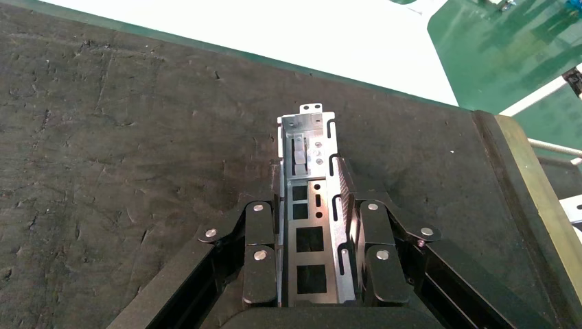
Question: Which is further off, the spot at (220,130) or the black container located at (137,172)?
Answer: spot at (220,130)

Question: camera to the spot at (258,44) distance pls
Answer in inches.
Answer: 12.6

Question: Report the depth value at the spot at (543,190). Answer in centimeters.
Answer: 29.2

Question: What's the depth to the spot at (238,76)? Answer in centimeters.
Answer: 21.4

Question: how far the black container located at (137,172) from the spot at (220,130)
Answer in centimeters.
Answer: 5.5

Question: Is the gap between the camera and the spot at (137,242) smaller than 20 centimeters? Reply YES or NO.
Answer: YES

